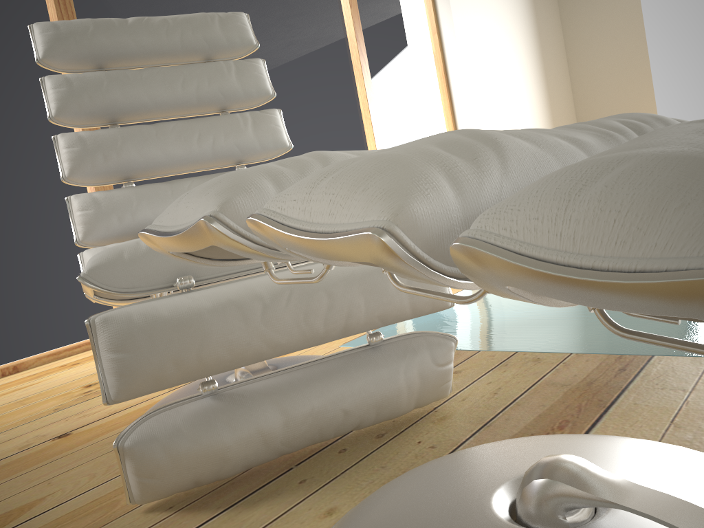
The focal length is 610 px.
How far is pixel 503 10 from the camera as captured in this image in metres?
5.12

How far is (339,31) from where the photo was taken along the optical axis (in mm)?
3751

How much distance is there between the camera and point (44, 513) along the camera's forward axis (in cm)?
95

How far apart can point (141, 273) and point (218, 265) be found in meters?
0.42

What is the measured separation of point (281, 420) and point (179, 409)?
0.15 m

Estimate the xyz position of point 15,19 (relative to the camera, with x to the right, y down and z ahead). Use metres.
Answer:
(-1.29, -0.87, 2.34)

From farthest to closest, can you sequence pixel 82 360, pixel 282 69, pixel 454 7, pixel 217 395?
1. pixel 454 7
2. pixel 282 69
3. pixel 82 360
4. pixel 217 395

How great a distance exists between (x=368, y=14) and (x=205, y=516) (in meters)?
3.68

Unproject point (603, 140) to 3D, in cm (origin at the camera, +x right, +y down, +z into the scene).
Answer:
(20, -8, 49)

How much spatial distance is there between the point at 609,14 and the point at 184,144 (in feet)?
17.9

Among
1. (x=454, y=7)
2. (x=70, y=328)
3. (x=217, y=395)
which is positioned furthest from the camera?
(x=454, y=7)

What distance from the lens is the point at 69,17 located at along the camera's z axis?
2.47 metres

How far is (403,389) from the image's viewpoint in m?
0.99

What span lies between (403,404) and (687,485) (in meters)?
0.47

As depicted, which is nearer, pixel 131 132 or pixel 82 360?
pixel 131 132

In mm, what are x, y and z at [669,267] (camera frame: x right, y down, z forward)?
(107, 7, 206)

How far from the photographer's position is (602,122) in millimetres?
545

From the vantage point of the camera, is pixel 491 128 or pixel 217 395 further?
pixel 491 128

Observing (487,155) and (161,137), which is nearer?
(487,155)

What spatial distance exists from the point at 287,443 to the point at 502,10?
4.95 meters

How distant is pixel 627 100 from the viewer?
5767mm

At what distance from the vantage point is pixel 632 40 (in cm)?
565

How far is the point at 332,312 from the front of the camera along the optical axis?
0.91 metres
